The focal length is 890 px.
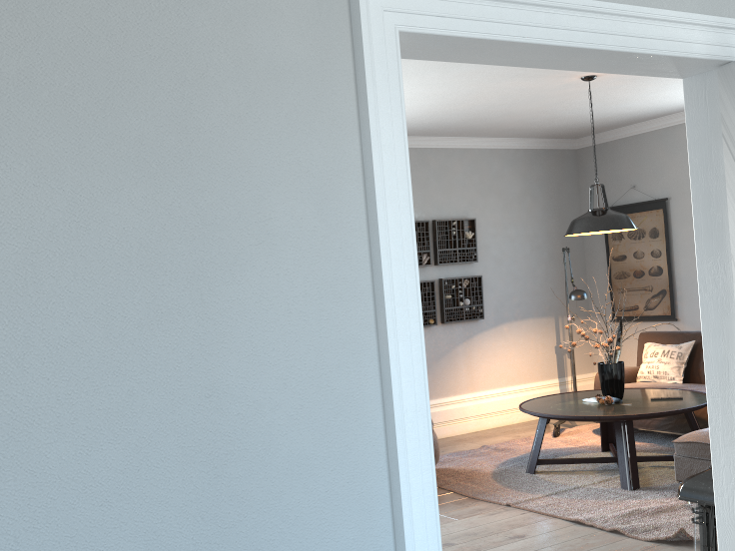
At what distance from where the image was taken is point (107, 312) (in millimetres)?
1858

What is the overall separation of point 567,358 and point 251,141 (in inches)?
290

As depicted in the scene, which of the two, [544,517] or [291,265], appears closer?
[291,265]

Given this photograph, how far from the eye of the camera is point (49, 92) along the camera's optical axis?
1.82 meters

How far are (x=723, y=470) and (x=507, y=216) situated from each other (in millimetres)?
5618

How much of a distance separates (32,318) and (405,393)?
36.3 inches

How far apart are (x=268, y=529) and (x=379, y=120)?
1.03m

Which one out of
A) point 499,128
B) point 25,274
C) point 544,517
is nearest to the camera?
point 25,274

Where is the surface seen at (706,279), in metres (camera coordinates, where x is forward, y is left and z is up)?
(3.18, -1.20, -0.02)

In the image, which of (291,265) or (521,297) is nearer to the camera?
(291,265)

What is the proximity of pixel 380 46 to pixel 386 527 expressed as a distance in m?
1.21

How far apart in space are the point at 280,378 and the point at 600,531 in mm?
3285

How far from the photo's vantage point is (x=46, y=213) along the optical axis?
1.81 meters

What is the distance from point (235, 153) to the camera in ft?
6.69

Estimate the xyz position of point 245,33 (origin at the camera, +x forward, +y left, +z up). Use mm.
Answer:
(2071, 284, 561)

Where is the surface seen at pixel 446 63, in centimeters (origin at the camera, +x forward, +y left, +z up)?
(545, -48, 129)

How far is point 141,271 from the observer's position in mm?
1904

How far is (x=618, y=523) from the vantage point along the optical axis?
4851 mm

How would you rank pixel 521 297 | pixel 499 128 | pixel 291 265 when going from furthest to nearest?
pixel 521 297, pixel 499 128, pixel 291 265

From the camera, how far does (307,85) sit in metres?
2.15

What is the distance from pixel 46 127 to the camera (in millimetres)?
1816

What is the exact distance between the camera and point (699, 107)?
3.17 meters

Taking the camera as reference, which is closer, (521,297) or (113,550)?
(113,550)
